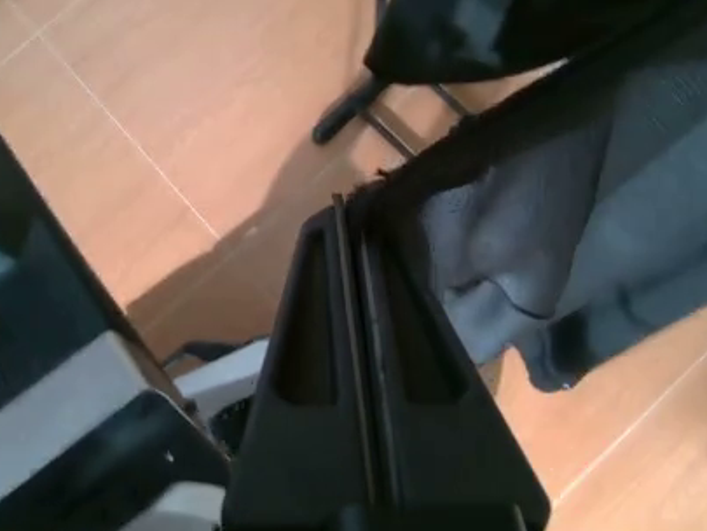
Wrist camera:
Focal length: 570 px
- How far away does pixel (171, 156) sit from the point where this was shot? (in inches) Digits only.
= 52.6
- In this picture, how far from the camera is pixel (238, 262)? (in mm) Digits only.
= 1278
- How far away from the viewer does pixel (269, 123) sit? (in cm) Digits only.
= 134.9
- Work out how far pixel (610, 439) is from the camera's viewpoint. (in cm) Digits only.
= 117.5
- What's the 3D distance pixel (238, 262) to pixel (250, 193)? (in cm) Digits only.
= 16.9
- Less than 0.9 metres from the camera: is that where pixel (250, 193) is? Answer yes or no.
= No
